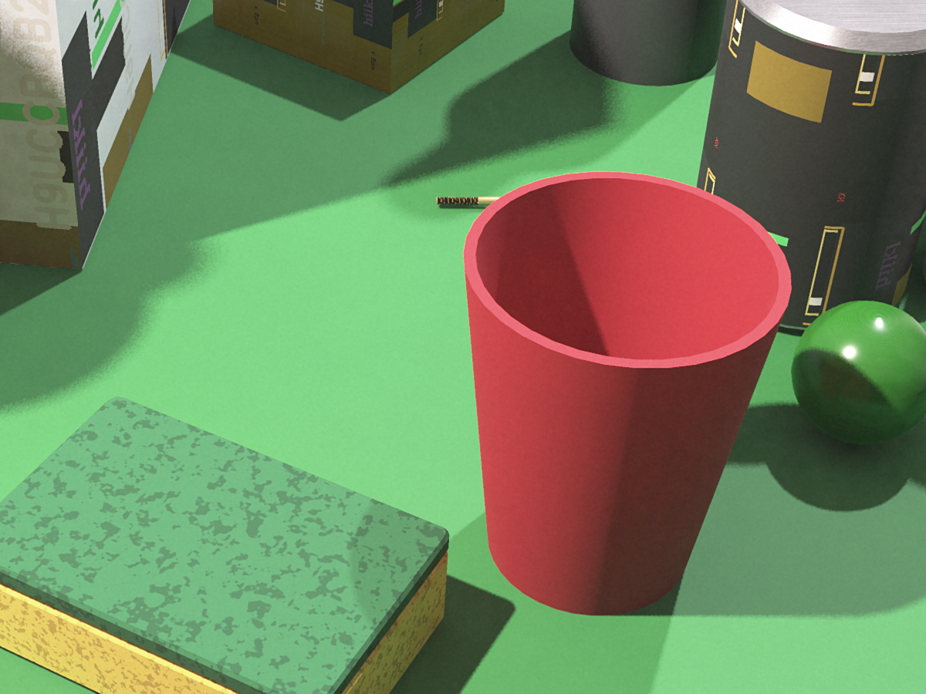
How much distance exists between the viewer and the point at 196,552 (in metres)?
0.439

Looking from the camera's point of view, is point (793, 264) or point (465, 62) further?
point (465, 62)

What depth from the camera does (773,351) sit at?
1.858 feet

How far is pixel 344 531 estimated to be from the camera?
448 millimetres

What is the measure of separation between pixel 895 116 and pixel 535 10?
9.63 inches

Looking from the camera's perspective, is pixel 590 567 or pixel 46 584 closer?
pixel 46 584

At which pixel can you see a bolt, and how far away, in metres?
(467, 200), 0.616 metres

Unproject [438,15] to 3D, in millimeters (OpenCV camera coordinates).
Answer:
(-9, -128, 682)

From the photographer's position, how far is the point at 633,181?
18.26 inches

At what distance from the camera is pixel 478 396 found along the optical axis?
0.451 metres

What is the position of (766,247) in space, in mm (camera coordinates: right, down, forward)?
(76, -25, 444)

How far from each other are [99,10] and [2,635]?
0.218 meters

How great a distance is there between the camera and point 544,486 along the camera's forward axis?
0.442 metres

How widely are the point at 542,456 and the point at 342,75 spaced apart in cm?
28.9

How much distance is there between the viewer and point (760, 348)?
1.376 feet

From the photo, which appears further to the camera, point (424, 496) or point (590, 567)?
point (424, 496)

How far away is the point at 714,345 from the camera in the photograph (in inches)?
18.54

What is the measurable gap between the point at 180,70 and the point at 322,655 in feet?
1.075

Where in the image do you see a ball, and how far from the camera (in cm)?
(862, 372), 50.6 cm
